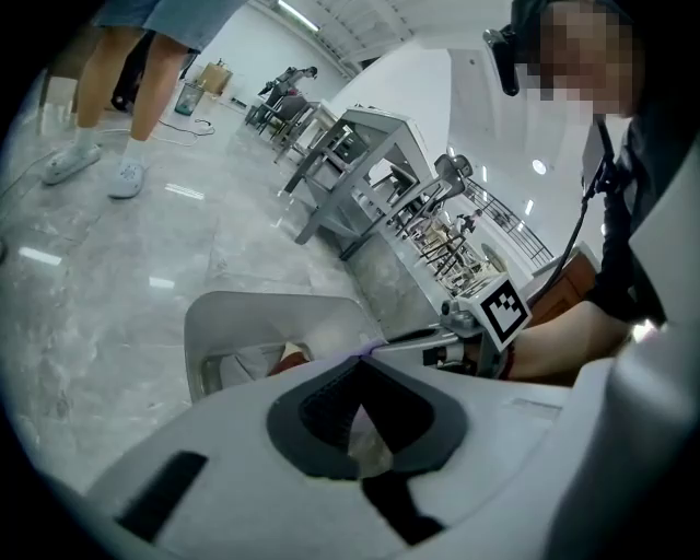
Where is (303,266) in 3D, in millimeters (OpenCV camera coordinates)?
(-248, -46, 755)

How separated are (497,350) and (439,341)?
6.7 centimetres

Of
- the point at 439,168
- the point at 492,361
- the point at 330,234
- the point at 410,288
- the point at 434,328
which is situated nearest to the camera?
the point at 492,361

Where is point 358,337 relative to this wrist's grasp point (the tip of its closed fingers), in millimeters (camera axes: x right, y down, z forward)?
(-2, 108, 304)

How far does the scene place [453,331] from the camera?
0.574ft

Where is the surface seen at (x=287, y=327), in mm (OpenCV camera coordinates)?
(-179, 134, 398)

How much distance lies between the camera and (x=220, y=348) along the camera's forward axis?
29.9 centimetres

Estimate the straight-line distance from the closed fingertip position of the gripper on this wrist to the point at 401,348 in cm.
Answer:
7.6

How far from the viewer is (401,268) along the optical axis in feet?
2.843

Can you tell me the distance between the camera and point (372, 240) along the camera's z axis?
1.018m

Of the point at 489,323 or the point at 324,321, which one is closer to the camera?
the point at 489,323

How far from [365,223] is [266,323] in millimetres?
917

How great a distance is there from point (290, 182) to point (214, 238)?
858mm

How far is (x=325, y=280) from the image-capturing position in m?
0.801

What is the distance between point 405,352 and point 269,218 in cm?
91.8

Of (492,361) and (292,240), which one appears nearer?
(492,361)

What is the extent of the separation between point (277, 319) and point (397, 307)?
64.8 centimetres

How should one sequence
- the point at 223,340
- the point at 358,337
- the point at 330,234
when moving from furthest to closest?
1. the point at 330,234
2. the point at 358,337
3. the point at 223,340

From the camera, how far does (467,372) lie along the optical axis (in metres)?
0.153

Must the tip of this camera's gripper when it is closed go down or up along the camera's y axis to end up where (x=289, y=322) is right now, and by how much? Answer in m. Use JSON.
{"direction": "down", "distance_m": 0.062}

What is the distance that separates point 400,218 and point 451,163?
0.898 metres

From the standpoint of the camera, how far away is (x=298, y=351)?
433 millimetres

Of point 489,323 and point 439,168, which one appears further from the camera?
point 439,168

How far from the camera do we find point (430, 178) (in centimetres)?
83.2

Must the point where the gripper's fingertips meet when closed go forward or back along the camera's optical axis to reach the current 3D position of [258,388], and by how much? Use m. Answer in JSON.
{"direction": "back", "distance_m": 0.050}

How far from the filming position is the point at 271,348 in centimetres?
40.0

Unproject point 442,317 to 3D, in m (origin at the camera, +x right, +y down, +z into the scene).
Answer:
(0.126, 0.061, 0.220)
